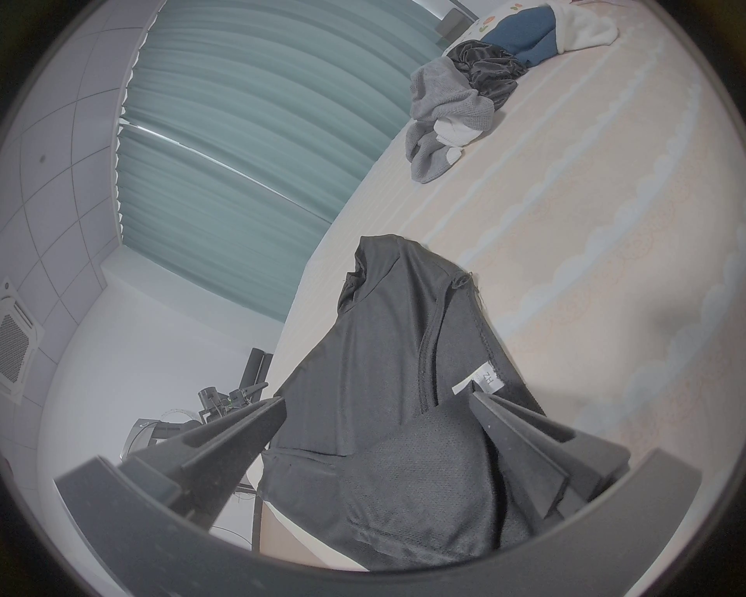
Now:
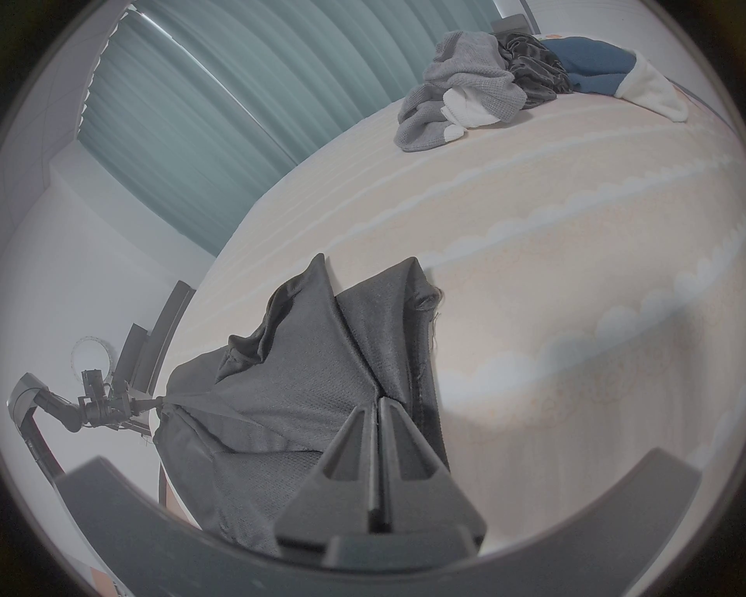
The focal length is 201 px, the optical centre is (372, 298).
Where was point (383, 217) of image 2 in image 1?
[427, 239]
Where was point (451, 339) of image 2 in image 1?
[497, 295]
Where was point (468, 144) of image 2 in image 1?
[467, 161]
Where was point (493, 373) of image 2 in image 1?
[529, 303]
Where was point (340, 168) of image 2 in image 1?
[376, 213]
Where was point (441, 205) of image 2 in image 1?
[465, 215]
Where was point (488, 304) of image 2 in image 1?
[513, 265]
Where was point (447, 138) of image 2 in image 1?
[450, 161]
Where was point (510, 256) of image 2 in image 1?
[518, 230]
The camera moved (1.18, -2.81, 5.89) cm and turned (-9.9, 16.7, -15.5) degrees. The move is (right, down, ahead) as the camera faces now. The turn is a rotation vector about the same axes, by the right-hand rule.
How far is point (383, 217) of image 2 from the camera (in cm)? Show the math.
In image 1: (427, 239)
Lens distortion: small
Corrected for the turn = (427, 239) rotated by (9.9, -16.7, 15.5) degrees = (388, 213)
Disparity in x = 388 − 383 = 5 px, too small to triangulate
Estimated depth ≈ 18.3 cm
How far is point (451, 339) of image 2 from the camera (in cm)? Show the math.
In image 1: (497, 295)
Lens distortion: too large to triangulate
Estimated depth ≈ 9.5 cm
